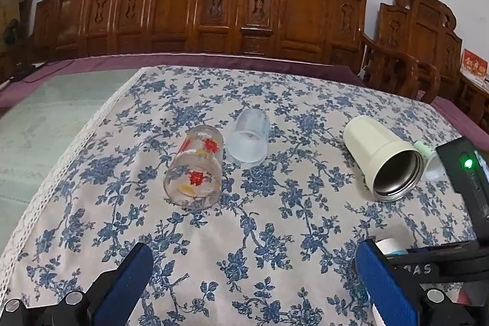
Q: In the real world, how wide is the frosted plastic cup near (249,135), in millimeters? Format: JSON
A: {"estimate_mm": 54}
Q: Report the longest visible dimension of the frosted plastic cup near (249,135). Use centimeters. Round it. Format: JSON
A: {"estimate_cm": 9}
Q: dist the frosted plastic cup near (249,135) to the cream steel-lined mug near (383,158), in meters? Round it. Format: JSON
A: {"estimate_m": 0.18}
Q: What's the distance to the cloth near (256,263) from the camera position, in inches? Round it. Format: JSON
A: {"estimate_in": 10}
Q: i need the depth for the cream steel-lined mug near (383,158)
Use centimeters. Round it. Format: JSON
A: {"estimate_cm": 30}
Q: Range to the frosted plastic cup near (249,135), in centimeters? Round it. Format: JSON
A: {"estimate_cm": 35}
